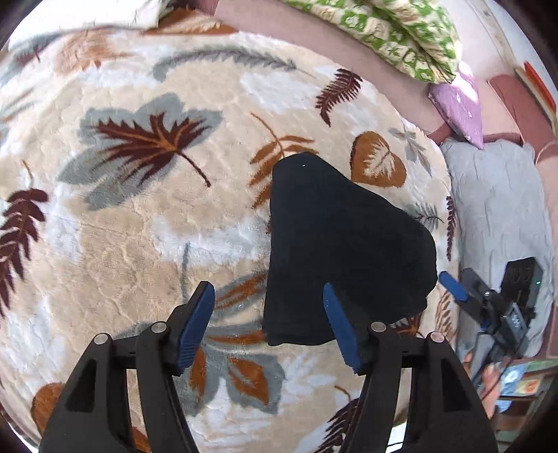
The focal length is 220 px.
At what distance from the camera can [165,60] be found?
0.187m

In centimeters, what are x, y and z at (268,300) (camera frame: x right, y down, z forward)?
(0.0, 5.9, 17.0)

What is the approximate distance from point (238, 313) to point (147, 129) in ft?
0.607

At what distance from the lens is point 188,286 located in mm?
151

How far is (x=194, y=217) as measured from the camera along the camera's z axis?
0.166 meters

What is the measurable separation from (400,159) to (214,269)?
369mm

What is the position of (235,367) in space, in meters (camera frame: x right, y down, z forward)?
(-0.026, 0.114, 0.147)

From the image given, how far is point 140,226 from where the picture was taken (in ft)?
0.475

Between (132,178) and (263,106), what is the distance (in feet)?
0.548

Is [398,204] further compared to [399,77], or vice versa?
[399,77]

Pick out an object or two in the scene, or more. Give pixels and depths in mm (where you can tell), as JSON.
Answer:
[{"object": "leaf-print blanket", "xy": [140, 227], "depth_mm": 145}, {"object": "pants", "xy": [342, 251]}]

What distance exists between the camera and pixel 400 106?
1.284 feet

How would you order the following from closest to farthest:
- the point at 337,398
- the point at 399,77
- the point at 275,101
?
the point at 337,398 → the point at 275,101 → the point at 399,77

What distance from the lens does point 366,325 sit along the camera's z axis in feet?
0.247

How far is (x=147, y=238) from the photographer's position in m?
0.146

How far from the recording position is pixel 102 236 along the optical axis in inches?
5.08

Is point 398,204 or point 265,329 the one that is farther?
point 398,204

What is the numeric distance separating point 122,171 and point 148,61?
167mm
